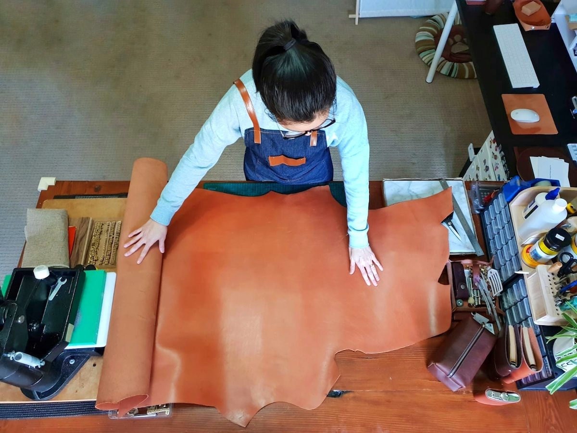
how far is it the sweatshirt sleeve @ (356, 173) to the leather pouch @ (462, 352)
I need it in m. 0.63
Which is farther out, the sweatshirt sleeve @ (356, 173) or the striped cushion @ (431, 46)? striped cushion
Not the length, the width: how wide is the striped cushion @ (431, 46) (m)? 0.45
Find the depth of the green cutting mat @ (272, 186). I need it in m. 1.93
